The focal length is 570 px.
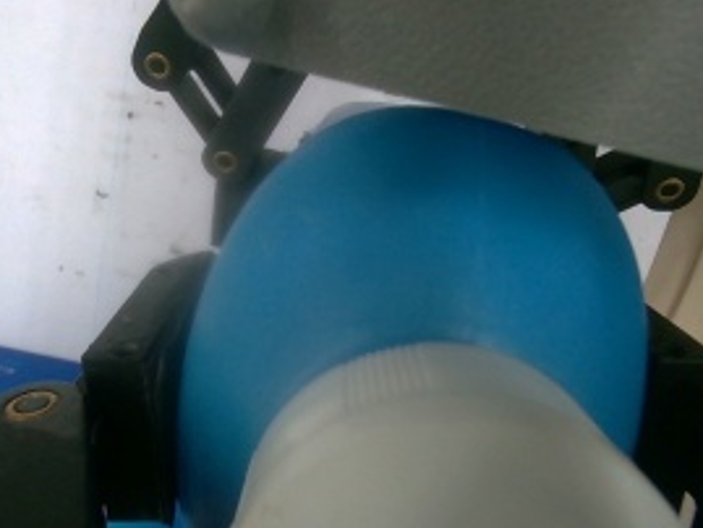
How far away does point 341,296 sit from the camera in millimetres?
66

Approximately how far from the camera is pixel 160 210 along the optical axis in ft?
1.00

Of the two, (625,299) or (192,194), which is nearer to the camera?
(625,299)

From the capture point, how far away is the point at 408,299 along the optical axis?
2.55 inches

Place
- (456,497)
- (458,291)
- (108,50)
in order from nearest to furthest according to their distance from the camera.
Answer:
(456,497), (458,291), (108,50)

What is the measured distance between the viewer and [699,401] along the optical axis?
0.08 metres

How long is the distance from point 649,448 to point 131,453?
0.233 feet

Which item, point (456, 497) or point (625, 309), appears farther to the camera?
point (625, 309)

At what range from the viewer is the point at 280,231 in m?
0.07

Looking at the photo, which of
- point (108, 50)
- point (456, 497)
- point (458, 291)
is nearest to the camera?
point (456, 497)

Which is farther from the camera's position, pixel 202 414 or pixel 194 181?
pixel 194 181

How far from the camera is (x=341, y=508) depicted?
0.04 m

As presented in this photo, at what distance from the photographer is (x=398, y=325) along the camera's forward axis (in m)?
0.06

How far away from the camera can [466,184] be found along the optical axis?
0.235ft

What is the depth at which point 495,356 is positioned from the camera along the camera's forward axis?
62 mm

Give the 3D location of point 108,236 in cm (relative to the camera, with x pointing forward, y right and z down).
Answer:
(30.7, -13.5, -1.5)

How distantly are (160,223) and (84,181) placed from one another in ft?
0.15

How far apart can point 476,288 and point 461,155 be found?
0.02 m

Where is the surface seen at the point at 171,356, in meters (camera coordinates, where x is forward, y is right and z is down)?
(0.080, -0.026, 0.013)

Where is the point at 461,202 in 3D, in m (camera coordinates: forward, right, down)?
(0.070, 0.013, -0.007)

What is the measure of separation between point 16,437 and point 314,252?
40 mm

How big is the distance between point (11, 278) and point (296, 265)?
0.30m

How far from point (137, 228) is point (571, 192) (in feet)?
0.90
